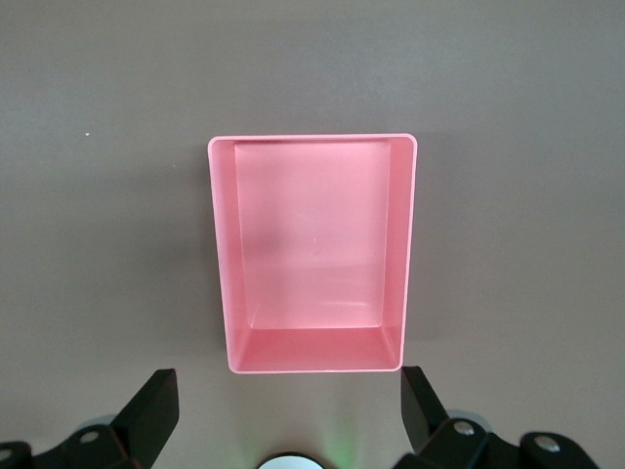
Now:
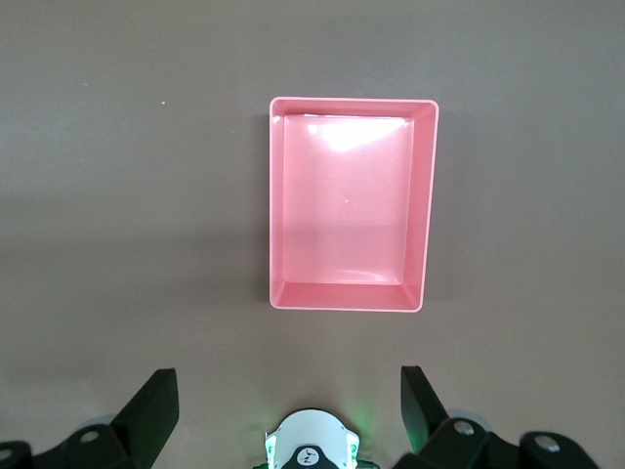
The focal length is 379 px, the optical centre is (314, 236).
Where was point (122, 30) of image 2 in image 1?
[22, 45]
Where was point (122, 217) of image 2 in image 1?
[56, 267]
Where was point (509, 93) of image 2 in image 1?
[503, 109]
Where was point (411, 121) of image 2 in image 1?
[387, 146]
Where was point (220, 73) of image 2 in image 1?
[151, 96]
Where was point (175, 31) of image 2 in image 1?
[90, 46]
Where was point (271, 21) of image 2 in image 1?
[209, 28]
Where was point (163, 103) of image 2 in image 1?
[87, 134]
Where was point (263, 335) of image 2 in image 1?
[230, 384]
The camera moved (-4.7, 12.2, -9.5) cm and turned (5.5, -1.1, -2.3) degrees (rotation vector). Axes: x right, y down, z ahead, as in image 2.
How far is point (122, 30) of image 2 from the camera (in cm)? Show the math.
In image 1: (22, 45)
Lens distortion: small
Corrected for the turn = (22, 45) rotated by (-5.5, 1.1, 2.3) degrees = (52, 80)
Disparity in x = 52 − 122 = -70 px
Pixels from centre = 52 − 314 = -262 px
Depth = (focal length × move right − pixels from centre × move ahead) / disparity = (379 × (-4.7) − (-262) × (-9.5)) / (-70) = (-1781.3 − 2489) / (-70) = -4270.3 / (-70) = 61.0 cm
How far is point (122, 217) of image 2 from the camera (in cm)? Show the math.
In image 1: (56, 267)
Lens distortion: small
Corrected for the turn = (56, 267) rotated by (-5.5, 1.1, 2.3) degrees = (62, 293)
Disparity in y = 293 − 217 = 76 px
Pixels from centre = 293 − 236 = 57 px
Depth = (focal length × move down − pixels from centre × move ahead) / disparity = (379 × 12.2 − 57 × (-9.5)) / 76 = (4623.8 − (-541.5)) / 76 = 5165.3 / 76 = 68.0 cm
